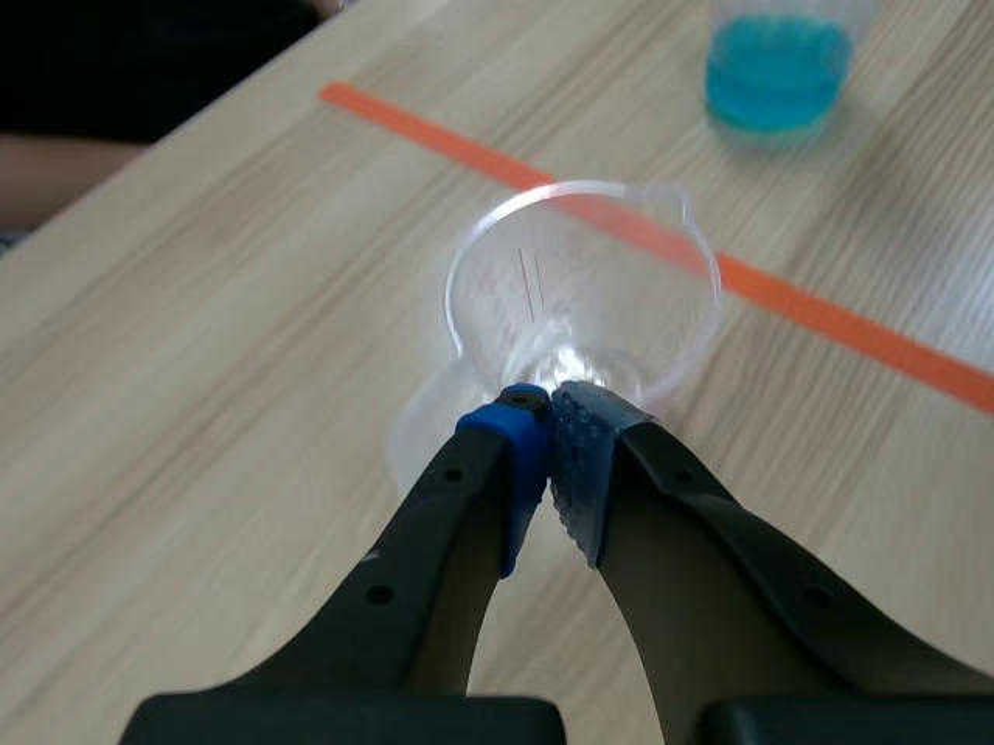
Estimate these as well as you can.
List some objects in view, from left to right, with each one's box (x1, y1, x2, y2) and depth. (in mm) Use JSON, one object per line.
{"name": "orange tape strip", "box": [320, 82, 994, 414], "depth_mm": 266}
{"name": "clear plastic measuring cup", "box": [444, 182, 721, 404], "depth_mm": 314}
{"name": "cup with blue liquid", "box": [705, 0, 878, 132], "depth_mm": 320}

